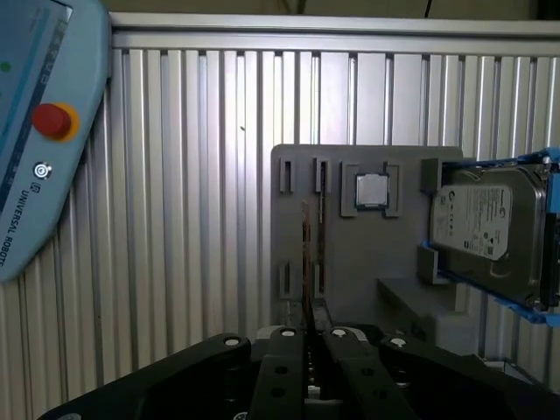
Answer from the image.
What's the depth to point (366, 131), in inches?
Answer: Approximately 14.5 in.
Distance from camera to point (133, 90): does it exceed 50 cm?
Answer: no
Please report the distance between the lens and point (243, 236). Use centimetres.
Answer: Estimated at 37.3 cm.
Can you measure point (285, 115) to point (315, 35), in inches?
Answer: roughly 3.5 in
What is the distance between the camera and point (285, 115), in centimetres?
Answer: Approximately 36.4 cm.
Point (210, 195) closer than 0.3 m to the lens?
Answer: no
